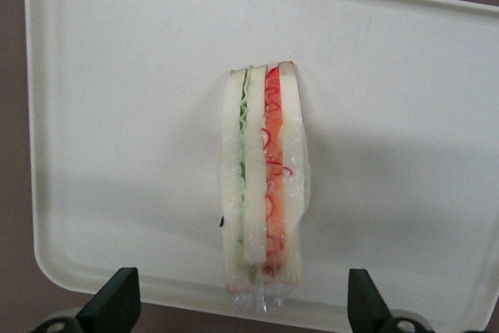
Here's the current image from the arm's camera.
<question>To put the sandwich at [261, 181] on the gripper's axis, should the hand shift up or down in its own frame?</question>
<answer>up</answer>
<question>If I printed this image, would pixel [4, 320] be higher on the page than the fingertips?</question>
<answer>no</answer>
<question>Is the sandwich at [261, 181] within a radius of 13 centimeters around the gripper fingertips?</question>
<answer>yes</answer>
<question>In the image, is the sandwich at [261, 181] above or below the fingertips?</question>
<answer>above</answer>
